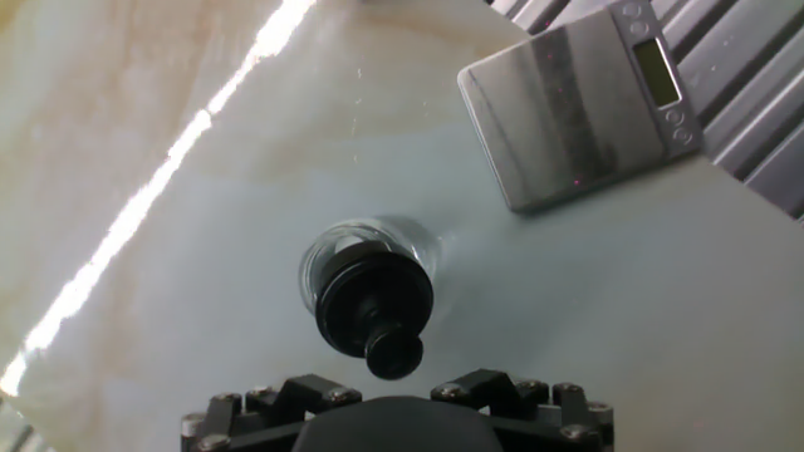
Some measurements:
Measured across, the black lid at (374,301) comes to 6 centimeters.
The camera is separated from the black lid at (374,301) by 29 centimeters.
